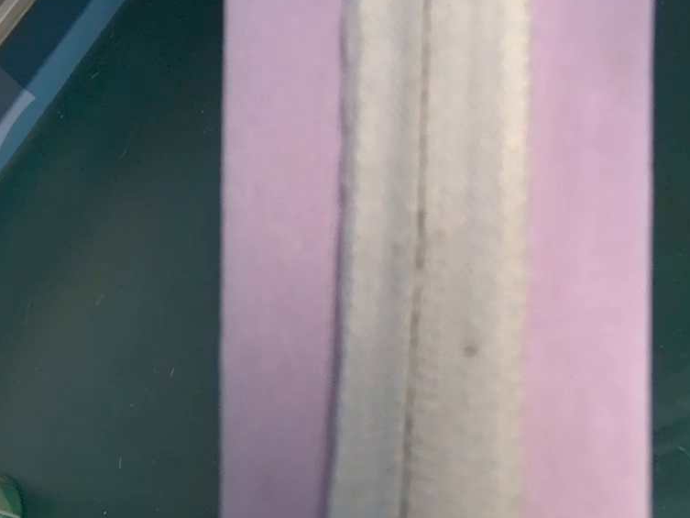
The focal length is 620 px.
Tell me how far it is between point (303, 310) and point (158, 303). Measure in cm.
33.4 centimetres
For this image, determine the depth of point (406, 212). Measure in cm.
6.2 centimetres
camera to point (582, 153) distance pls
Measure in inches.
2.5 inches
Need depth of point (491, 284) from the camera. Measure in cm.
6.0 centimetres
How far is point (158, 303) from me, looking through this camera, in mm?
382 millimetres
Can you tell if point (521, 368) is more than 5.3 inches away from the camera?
No
